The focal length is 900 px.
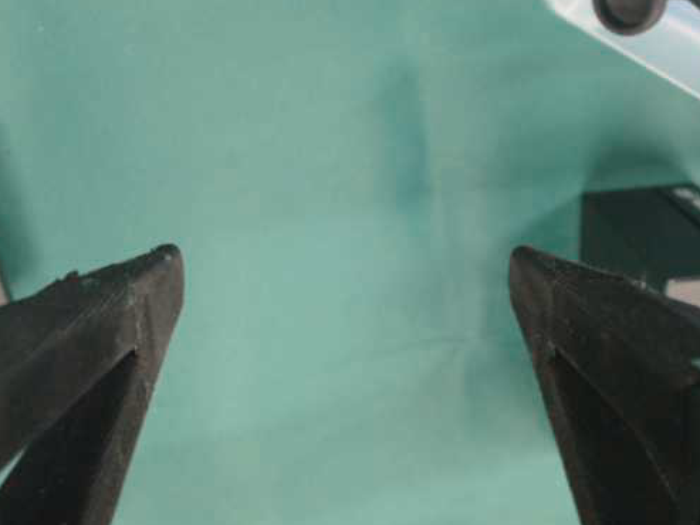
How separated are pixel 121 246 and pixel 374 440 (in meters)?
0.152

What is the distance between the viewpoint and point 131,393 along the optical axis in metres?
0.141

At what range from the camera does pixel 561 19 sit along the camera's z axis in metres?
0.363

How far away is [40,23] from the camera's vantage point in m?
0.333

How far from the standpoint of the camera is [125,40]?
13.40 inches

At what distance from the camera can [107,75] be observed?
0.345 metres

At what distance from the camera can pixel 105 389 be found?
14.0 cm

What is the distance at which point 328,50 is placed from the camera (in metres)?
0.353

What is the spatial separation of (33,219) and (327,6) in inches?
5.74

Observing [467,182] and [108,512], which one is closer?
[108,512]

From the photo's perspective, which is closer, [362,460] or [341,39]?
[341,39]

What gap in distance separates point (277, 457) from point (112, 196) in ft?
0.488

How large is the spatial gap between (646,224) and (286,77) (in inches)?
6.13

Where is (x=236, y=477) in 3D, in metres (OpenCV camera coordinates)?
(-0.054, 0.102, 0.431)

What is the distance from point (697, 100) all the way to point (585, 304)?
0.295m

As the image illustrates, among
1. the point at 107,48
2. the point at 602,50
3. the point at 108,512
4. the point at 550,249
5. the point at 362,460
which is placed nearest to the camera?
the point at 108,512

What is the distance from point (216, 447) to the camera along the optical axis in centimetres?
42.2

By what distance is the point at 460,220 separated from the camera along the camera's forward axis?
1.286 feet

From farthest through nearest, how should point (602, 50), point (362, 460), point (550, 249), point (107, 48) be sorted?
point (362, 460)
point (550, 249)
point (602, 50)
point (107, 48)

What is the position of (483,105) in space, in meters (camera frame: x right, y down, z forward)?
(0.055, -0.065, 0.372)

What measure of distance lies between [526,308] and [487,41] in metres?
0.231

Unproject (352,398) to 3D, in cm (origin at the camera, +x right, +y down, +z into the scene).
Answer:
(0.1, 6.3, 42.1)
